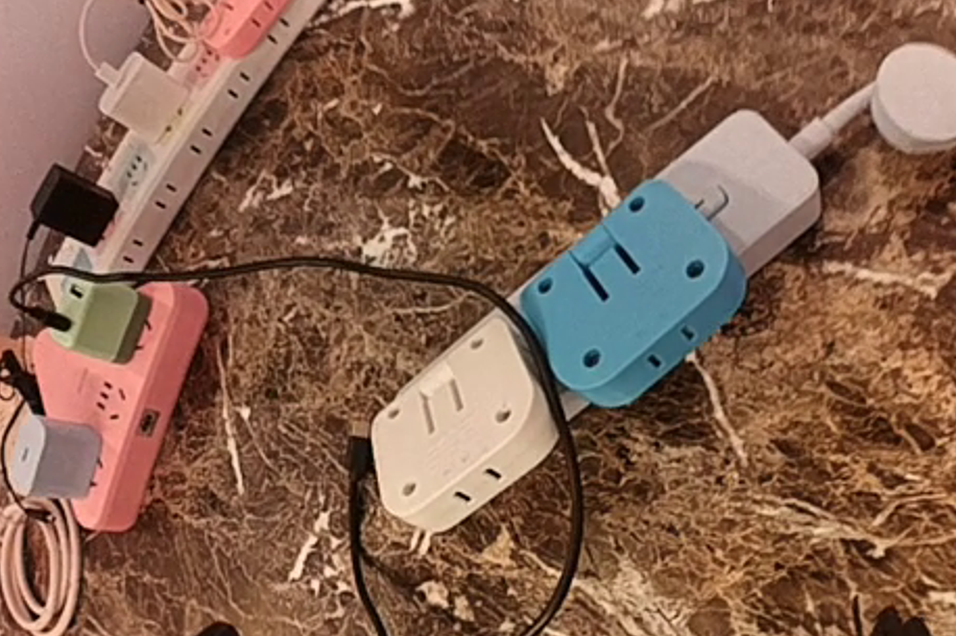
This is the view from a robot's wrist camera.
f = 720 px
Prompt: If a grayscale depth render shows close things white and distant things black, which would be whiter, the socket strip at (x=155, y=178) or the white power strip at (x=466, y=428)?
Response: The white power strip

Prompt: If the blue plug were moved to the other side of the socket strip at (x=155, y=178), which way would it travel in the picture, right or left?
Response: Left

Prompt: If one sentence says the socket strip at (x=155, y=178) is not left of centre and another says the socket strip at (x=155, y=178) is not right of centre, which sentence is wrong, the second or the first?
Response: The first

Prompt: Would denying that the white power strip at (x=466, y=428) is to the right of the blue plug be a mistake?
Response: No

